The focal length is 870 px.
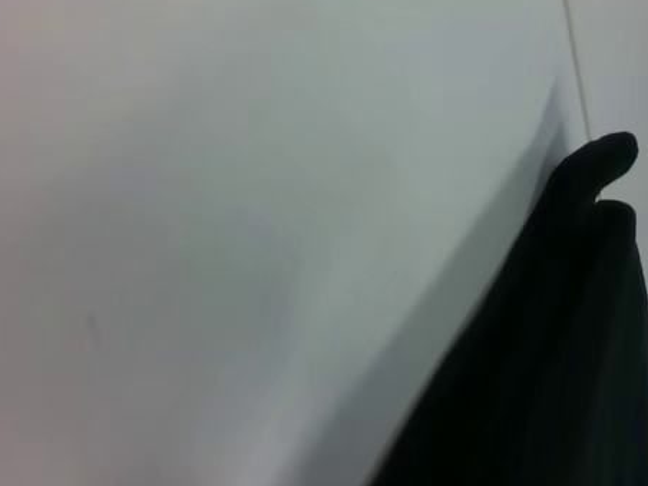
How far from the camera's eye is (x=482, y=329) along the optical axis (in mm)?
258

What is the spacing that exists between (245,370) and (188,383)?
0.054ft

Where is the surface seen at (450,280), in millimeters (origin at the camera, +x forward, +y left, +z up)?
(246, -36, -11)

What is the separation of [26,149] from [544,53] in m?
0.240

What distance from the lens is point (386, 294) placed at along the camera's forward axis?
21.2cm

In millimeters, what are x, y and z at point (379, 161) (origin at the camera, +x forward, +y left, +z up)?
(208, -13, 20)

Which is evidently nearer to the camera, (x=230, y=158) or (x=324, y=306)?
(x=230, y=158)

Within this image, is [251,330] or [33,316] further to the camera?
[251,330]

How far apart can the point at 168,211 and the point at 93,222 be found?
0.65 inches

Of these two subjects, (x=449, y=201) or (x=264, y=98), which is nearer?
(x=264, y=98)

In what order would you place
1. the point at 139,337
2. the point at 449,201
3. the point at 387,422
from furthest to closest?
the point at 449,201, the point at 387,422, the point at 139,337

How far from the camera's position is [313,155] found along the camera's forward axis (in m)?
0.183

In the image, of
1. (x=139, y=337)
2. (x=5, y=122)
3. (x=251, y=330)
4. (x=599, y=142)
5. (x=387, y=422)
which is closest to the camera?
(x=5, y=122)

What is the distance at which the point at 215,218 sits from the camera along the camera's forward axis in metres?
0.154

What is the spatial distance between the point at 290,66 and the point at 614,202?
176mm

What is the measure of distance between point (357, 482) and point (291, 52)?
0.318 feet

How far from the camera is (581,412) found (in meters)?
0.237

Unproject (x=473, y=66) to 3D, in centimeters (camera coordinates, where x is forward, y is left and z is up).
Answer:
(26.1, -4.5, 5.3)

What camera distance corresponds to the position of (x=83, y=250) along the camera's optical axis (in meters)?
0.128

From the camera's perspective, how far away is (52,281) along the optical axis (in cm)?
12.3

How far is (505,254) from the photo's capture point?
11.24 inches

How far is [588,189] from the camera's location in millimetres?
316

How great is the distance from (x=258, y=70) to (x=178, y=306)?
1.93 inches
